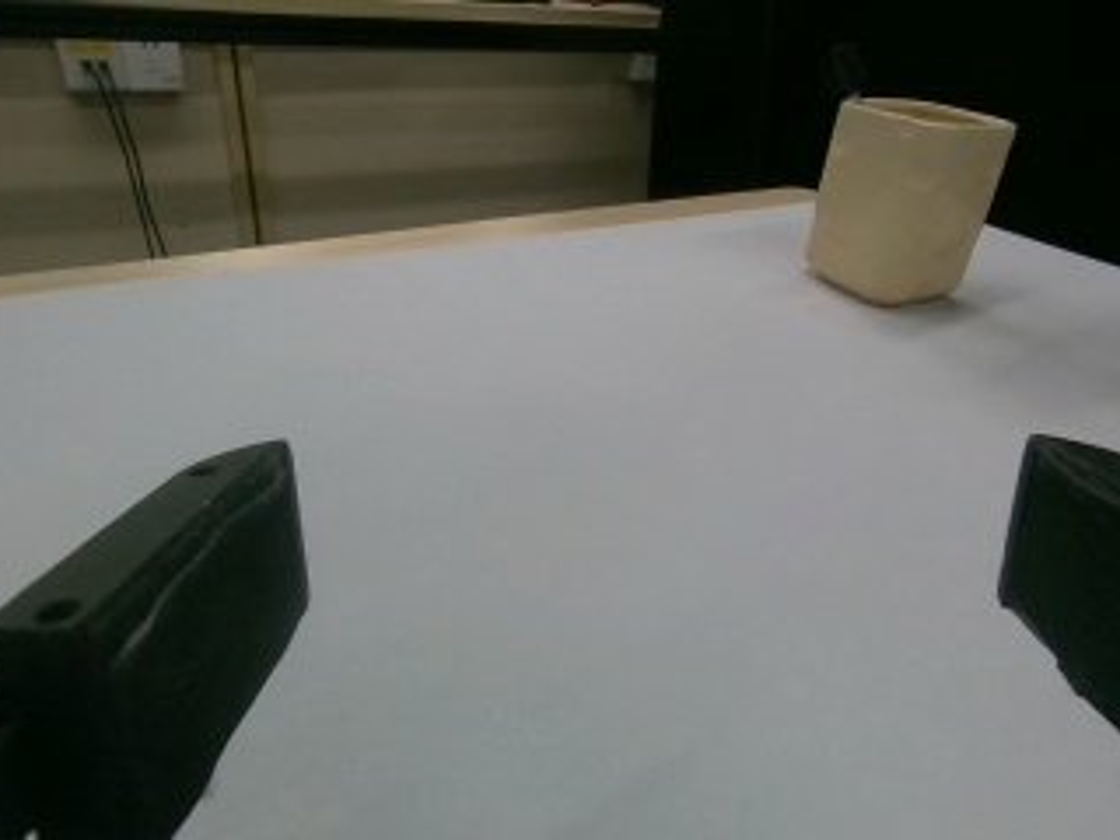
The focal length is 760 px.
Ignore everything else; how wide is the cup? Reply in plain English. For the cup, the width is 97 millimeters.
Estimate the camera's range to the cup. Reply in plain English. Seen from the camera, the cup lies at a depth of 420 millimeters.
